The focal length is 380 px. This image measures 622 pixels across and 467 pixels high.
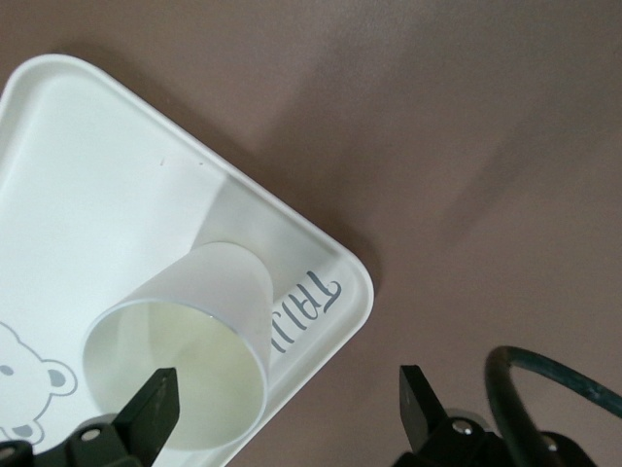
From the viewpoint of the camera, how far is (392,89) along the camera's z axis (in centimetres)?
18.5

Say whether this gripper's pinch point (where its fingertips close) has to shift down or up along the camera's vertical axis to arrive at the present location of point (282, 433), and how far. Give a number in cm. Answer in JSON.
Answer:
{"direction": "down", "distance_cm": 8.4}

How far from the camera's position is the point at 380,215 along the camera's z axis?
20.8 centimetres

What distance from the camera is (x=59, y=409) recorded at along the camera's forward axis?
27.0 cm

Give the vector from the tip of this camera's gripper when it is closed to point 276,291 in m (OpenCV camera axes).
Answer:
(-0.011, -0.026, 0.062)

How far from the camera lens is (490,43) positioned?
0.576 ft

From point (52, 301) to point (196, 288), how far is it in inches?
5.80

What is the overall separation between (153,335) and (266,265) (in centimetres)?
7.0

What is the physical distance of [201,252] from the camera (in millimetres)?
196

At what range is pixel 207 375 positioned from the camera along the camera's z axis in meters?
0.186

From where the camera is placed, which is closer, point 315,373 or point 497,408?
point 497,408

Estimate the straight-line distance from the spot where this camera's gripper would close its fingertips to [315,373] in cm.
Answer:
7.4

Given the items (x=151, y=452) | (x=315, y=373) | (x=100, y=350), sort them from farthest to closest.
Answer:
(x=315, y=373)
(x=100, y=350)
(x=151, y=452)

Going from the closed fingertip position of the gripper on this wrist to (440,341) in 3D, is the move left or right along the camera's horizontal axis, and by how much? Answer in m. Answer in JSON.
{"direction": "right", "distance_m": 0.091}

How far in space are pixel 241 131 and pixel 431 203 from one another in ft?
0.357

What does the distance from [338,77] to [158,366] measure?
0.166m

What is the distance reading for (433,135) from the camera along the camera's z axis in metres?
0.192

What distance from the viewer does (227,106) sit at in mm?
192

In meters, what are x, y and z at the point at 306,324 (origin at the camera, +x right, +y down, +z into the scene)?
(-0.004, 0.055, 0.233)

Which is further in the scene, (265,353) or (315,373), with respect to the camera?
(315,373)

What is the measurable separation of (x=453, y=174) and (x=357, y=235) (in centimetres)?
6.1

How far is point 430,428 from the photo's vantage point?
0.112 metres

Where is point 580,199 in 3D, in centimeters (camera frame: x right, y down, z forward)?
(14.3, -1.9, 20.0)

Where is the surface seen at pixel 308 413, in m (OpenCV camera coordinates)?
(-0.003, 0.125, 0.262)

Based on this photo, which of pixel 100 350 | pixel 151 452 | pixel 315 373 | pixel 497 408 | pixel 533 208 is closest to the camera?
pixel 497 408

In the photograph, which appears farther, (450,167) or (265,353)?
(450,167)

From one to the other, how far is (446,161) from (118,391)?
19.0 centimetres
